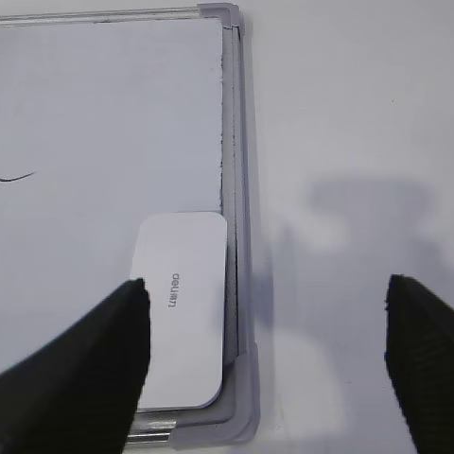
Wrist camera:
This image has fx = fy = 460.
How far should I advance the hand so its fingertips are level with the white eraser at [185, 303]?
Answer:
approx. 13.4cm
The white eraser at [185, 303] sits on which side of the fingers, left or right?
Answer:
left
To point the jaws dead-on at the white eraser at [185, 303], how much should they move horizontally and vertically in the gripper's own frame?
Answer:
left by 4.7cm / down by 9.5cm
